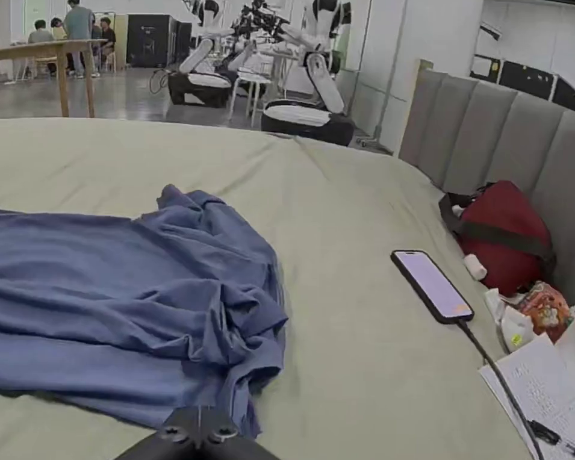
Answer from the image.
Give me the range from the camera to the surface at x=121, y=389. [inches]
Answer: Estimated at 9.1 in.
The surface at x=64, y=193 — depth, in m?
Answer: 0.508 m.
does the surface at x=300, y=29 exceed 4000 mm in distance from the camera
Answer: No
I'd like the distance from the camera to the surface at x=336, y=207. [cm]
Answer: It's about 68.4 cm away.
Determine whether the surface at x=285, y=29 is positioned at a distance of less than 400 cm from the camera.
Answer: Yes
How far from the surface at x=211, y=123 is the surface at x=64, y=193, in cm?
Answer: 277.1 cm or so.
